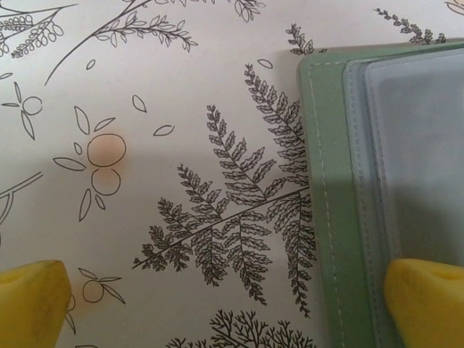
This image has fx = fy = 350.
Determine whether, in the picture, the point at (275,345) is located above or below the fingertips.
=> Below.
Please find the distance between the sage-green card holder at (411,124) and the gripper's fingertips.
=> Approximately 2.4 inches.
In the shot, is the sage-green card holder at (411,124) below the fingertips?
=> No.
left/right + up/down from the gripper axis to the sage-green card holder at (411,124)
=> Right: 1.8 inches, up: 1.4 inches.
